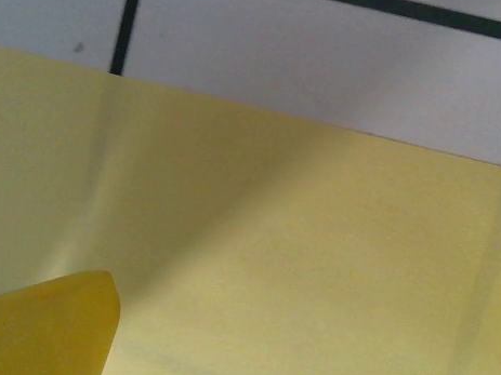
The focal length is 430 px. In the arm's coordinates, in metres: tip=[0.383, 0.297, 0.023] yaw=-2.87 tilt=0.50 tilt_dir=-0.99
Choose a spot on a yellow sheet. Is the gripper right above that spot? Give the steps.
Yellow sheet: at (285, 252)
Going straight down, the gripper lands at: (329, 277)
Error right in the image ≈ -0.011 m
Error up in the image ≈ 0.006 m
Image right, in the arm's axes = (cos(yaw), sin(yaw)) = (cos(-2.87), sin(-2.87)) = (-0.963, -0.268)
Image up, in the arm's axes = (-sin(yaw), cos(yaw)) = (0.268, -0.963)
Move = error right × image right + error up × image up = -0.011 × (-0.963, -0.268) + 0.006 × (0.268, -0.963) = (0.012, -0.003) m
Target = tip + move = (0.383, 0.297) + (0.012, -0.003) = (0.395, 0.294) m
Distance to move = √(0.012² + (-0.003)²) = 0.012 m
Lined up (within 0.02 m)? 0.012 < 0.02, so yes
